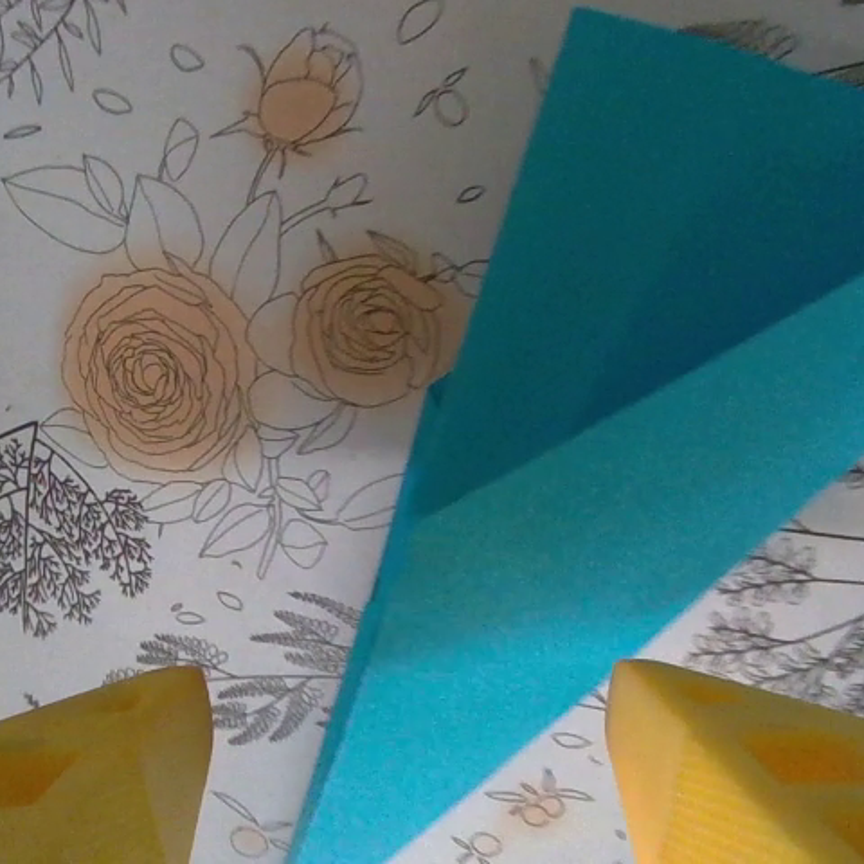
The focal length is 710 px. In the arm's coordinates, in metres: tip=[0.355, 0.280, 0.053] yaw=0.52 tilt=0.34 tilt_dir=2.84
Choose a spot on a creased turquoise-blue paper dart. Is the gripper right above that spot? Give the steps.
Creased turquoise-blue paper dart: pixel (726, 296)
Spot straight below the gripper: (454, 587)
Gap right in the image ≈ 0.040 m
Gap up in the image ≈ 0.052 m
Image right, in the arm's axes = (cos(yaw), sin(yaw)) = (cos(0.52), sin(0.52)) = (0.868, 0.497)
Image up, in the arm's axes = (-sin(yaw), cos(yaw)) = (-0.497, 0.868)
Move = gap right * image right + gap up * image up = 0.040 * (0.868, 0.497) + 0.052 * (-0.497, 0.868) = (0.009, 0.065) m
Goal = tip + move = (0.355, 0.280) + (0.009, 0.065) = (0.364, 0.345) m
Length of the move = sqrt(0.009^2 + 0.065^2) = 0.066 m
Lined up (within 0.02 m)? 0.066 >= 0.02, so no
